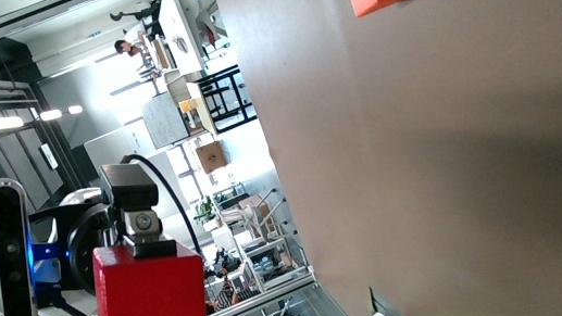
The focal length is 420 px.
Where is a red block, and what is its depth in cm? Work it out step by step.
Pixel: (151, 302)
Edges: (98, 306), (203, 300)
Apparent span = sqrt((203 - 98)^2 + (306 - 300)^2) = 105 px
True span: about 6.2 cm
Depth = focal length * true span / apparent span = 420 * 6.2 / 105 = 24.8 cm
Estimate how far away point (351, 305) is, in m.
1.194
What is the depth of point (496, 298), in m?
0.507
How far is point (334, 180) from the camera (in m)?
0.913
